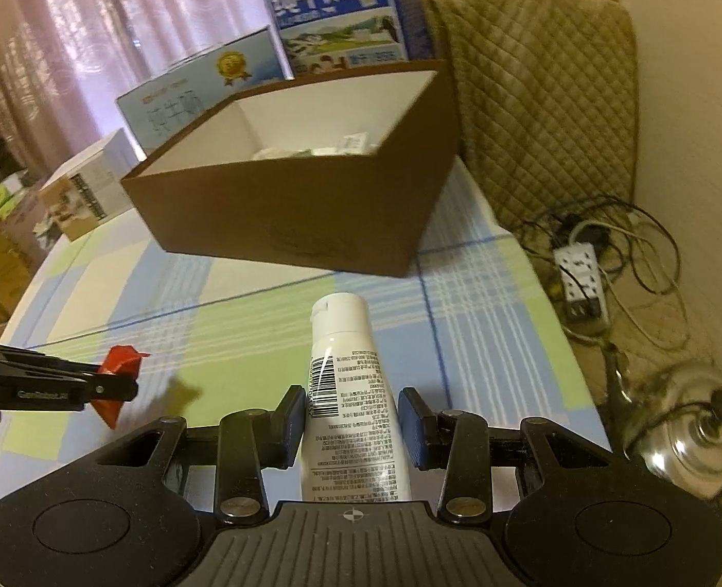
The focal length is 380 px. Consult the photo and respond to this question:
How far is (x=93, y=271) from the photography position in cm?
50.1

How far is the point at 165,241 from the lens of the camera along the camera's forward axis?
0.446 metres

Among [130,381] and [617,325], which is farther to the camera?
[617,325]

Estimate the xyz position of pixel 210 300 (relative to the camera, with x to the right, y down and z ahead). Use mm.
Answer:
(-153, 7, 373)

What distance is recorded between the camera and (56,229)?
1015mm

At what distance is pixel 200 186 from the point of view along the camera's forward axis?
1.092 feet

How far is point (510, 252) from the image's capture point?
31.7cm

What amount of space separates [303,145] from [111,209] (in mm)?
392

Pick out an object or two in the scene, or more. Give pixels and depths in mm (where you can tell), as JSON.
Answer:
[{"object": "quilted chair cover", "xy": [544, 91], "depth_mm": 585}, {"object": "small printed box", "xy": [80, 194], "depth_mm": 564}, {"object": "open brown cardboard box", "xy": [301, 204], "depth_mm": 303}, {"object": "red packet", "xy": [119, 359], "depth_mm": 248}, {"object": "white bottle", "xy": [348, 385], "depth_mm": 135}, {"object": "steel kettle", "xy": [699, 432]}]

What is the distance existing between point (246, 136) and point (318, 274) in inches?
13.76

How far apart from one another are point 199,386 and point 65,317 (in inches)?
12.85

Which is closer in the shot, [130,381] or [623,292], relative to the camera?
[130,381]

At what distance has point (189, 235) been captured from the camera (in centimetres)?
40.9

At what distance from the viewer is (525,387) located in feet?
0.752

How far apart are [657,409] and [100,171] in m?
0.897

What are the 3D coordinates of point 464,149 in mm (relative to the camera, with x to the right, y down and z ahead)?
(190, -265, 656)

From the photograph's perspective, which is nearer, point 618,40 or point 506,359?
point 506,359

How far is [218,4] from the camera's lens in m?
1.088
